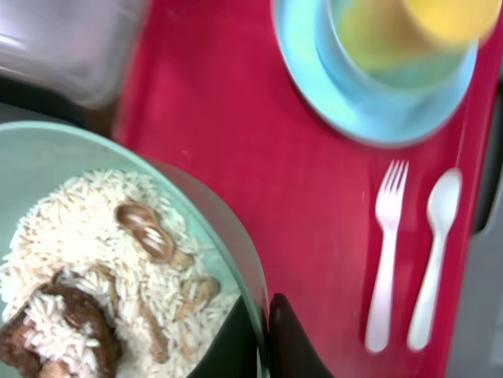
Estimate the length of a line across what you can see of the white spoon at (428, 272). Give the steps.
Real size ~ 16.0 cm
Edge pixels: (413, 350), (449, 170)
Apparent size = sqrt((449 - 413)**2 + (350 - 170)**2) = 184 px
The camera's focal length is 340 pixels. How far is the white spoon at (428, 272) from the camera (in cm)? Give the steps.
Distance from the camera = focal length * real size / apparent size = 340 * 16.0 / 184 = 29.6 cm
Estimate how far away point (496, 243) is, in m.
0.28
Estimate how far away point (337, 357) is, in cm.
27.7
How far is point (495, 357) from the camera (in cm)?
26.5
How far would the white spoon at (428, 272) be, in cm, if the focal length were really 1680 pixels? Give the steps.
Distance from the camera = focal length * real size / apparent size = 1680 * 16.0 / 184 = 146.1 cm
